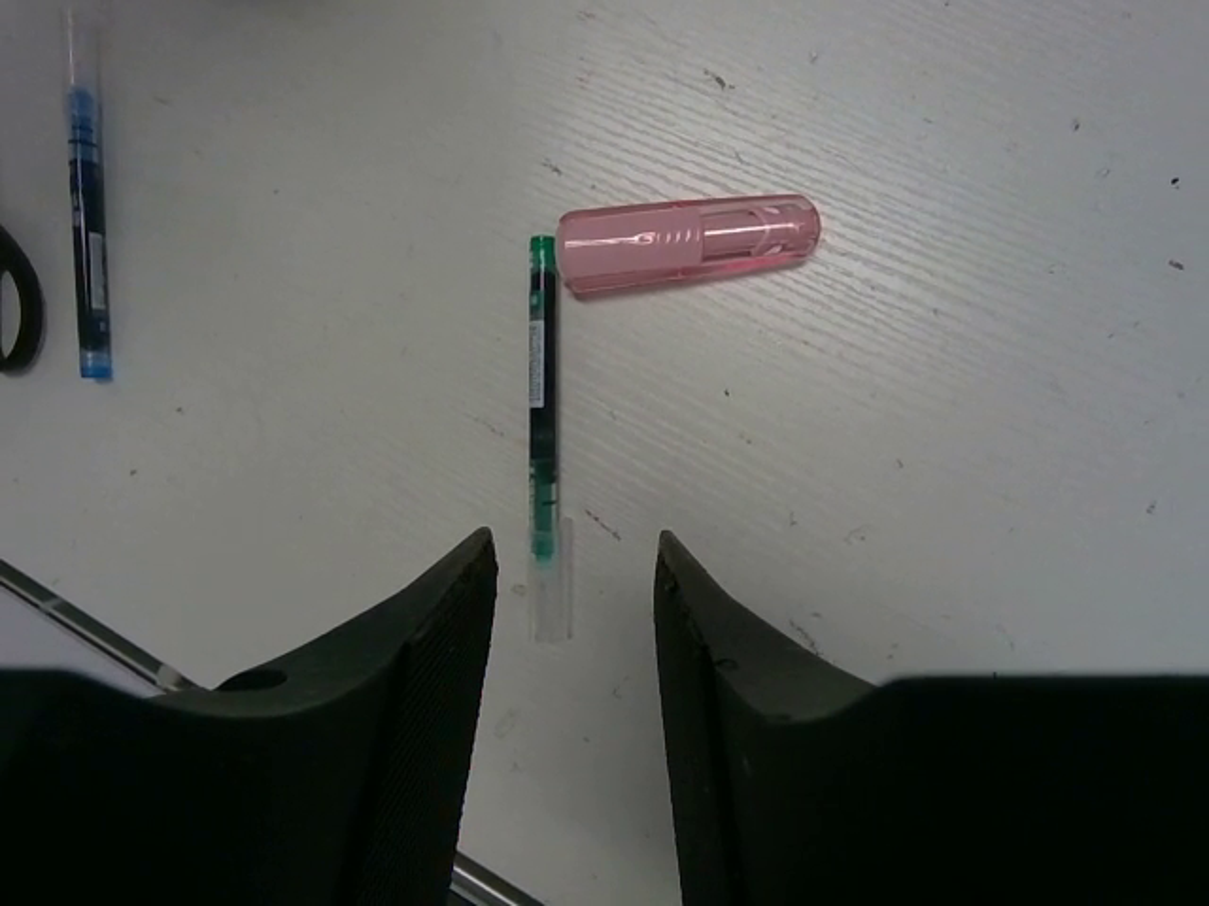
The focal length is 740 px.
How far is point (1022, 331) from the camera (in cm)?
23.1
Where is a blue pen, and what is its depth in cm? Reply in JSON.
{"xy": [85, 108], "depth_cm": 29.1}
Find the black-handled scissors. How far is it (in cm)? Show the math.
Location: (14, 265)
Opposite edges: (22, 251), (22, 370)
Size in pixels = 370 - 251 = 119 px
Physical size ≈ 4.9 cm
Depth = focal length * physical size / size in pixels = 740 * 4.9 / 119 = 30.5 cm
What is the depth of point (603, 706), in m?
0.271
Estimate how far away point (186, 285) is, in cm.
29.1
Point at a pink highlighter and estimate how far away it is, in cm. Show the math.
Location: (631, 246)
Opposite edges: (558, 256), (818, 220)
Size in pixels = sqrt((818 - 558)^2 + (256 - 220)^2) = 262 px
Physical size ≈ 8.5 cm
Depth = focal length * physical size / size in pixels = 740 * 8.5 / 262 = 24.0 cm
